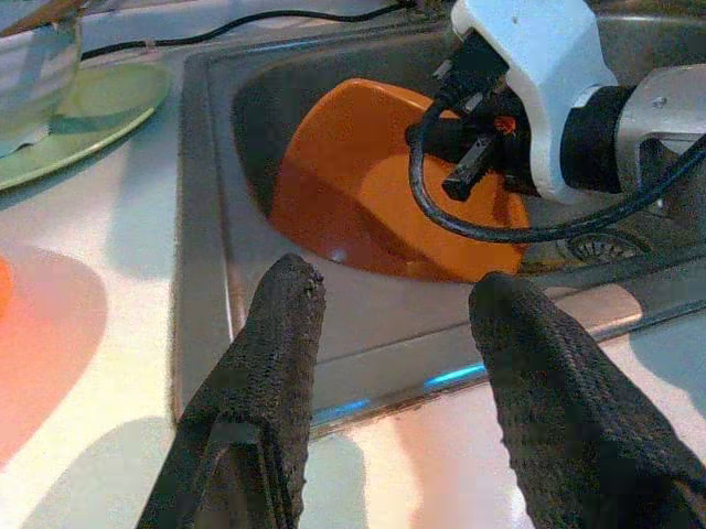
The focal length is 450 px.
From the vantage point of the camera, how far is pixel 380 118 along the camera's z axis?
27.9cm

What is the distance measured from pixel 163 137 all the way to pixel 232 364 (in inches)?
10.36

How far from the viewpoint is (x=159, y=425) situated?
13.5 centimetres

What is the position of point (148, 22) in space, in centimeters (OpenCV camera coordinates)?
(-21.1, -25.6, 43.9)

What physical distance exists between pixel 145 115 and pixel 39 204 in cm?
9.3

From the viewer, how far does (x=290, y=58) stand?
1.337 ft

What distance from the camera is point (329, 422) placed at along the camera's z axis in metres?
0.127

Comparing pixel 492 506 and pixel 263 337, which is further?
pixel 492 506

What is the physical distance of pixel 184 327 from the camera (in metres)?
0.156

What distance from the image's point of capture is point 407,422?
130 millimetres

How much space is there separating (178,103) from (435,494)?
0.324 metres

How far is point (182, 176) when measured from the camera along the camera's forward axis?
0.239 m

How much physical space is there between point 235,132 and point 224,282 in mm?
160

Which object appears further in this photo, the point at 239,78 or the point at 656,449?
the point at 239,78

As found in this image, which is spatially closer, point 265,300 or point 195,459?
point 195,459

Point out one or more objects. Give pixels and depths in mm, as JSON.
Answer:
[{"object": "orange plate", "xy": [364, 187], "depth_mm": 305}]

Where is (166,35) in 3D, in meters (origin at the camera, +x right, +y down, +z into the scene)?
(-0.196, -0.246, 0.447)

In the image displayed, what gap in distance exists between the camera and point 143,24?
0.438 meters
